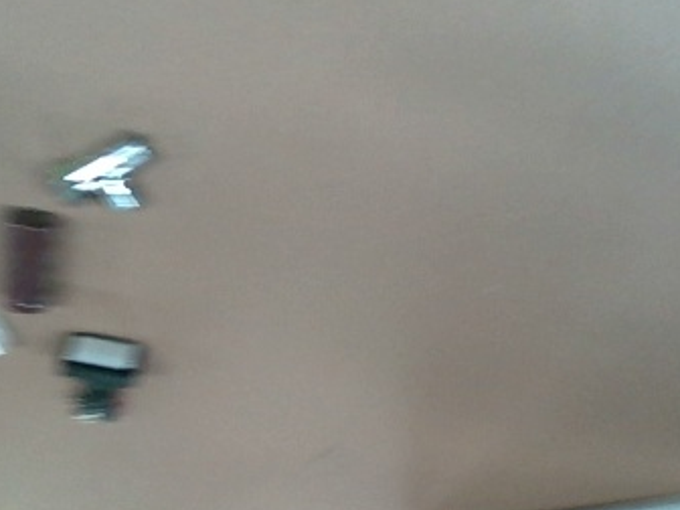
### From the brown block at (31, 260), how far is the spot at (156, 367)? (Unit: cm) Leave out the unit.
11.6

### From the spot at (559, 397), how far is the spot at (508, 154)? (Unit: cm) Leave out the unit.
19.5

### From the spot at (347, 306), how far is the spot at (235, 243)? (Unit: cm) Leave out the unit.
8.7

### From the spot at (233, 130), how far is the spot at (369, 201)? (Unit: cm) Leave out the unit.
9.5

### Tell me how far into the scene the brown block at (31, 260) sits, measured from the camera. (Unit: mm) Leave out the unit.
477

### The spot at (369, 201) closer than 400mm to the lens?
No

